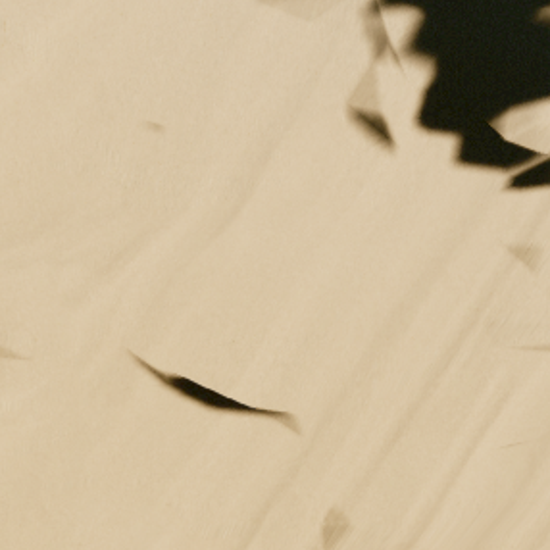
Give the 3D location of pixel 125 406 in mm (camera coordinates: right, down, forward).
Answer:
(-1822, 1610, 7187)

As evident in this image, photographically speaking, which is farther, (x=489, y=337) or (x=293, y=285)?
(x=489, y=337)

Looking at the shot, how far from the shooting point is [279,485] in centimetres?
706

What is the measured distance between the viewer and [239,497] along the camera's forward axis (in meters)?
6.93

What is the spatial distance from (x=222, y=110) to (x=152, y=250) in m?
1.85

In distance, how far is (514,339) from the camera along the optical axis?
8.00 m

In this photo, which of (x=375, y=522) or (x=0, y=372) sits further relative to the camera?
(x=375, y=522)

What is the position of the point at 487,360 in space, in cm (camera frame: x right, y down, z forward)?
(264, 114, 796)

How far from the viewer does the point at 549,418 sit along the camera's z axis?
7665mm

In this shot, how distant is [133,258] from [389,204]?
3141 mm

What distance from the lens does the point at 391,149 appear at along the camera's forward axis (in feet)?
26.2

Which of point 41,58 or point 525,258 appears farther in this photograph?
point 525,258

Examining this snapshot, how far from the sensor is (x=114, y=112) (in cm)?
729

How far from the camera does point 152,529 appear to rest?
260 inches

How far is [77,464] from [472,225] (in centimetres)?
548

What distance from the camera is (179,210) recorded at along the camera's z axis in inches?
306

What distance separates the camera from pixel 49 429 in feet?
20.7

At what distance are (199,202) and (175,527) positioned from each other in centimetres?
395

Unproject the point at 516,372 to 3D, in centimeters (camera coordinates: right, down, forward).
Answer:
(299, 127, 792)

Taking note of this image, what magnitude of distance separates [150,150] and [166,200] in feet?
1.93

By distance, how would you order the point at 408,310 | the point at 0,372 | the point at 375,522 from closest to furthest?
the point at 0,372
the point at 375,522
the point at 408,310

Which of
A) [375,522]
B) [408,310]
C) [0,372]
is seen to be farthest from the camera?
[408,310]

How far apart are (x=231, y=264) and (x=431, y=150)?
273 centimetres
